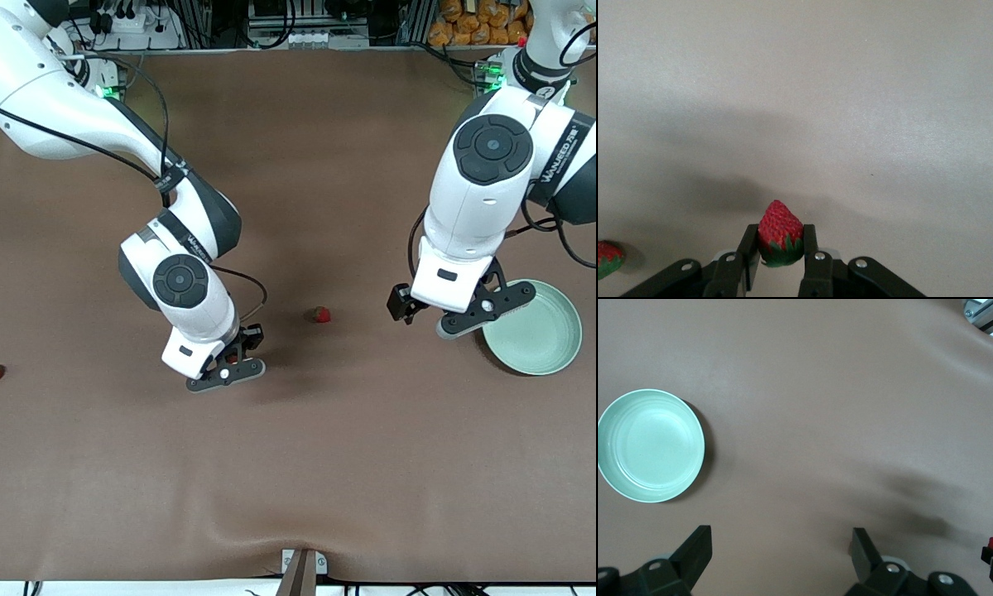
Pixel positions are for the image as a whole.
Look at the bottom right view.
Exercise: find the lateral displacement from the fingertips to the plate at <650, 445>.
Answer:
Left by 25.8 centimeters.
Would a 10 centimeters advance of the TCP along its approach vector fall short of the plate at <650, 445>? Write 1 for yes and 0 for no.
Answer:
1
